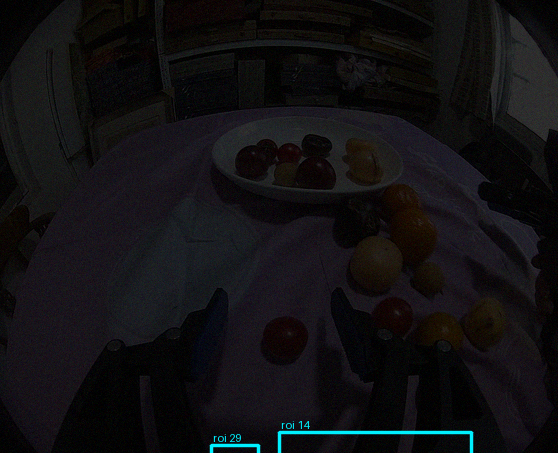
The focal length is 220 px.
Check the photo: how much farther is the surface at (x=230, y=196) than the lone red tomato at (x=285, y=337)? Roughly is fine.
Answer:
126 millimetres
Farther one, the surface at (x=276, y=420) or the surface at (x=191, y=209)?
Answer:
The surface at (x=191, y=209)
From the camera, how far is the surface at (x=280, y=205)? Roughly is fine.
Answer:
226 millimetres
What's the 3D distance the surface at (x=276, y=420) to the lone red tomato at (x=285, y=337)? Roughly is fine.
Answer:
56 millimetres
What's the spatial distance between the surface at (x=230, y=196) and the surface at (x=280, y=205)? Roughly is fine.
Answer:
61 millimetres
